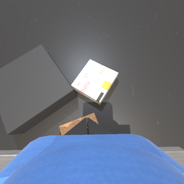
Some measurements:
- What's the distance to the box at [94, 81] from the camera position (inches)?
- 8.2 inches from the camera.
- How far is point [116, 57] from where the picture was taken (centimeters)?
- I'd say 25.2 centimeters.
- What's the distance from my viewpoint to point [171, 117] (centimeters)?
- Depth: 20.1 centimeters.
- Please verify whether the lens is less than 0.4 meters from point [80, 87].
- Yes.
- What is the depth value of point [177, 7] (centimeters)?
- It's roughly 29.5 centimeters from the lens.
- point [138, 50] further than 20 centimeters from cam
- Yes.
